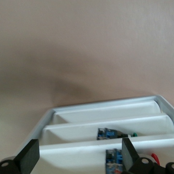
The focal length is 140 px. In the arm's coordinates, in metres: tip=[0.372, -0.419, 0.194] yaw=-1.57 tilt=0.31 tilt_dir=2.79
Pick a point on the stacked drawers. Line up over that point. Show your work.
Stacked drawers: pixel (110, 125)
Going straight down, the gripper lands at: (94, 83)
Error right in the picture ≈ 0.038 m
Error up in the picture ≈ -0.054 m
Picture right, in the arm's axes = (cos(yaw), sin(yaw)) = (cos(-1.57), sin(-1.57)) = (0.001, -1.000)
Picture up, in the arm's axes = (-sin(yaw), cos(yaw)) = (1.000, 0.001)
Move = error right * picture right + error up * picture up = 0.038 * (0.001, -1.000) + (-0.054) * (1.000, 0.001) = (-0.054, -0.038) m
Goal = tip + move = (0.372, -0.419) + (-0.054, -0.038) = (0.318, -0.457) m
Distance to move = sqrt((-0.054)^2 + (-0.038)^2) = 0.066 m
Already lined up (within 0.02 m)? 0.066 >= 0.02, so no
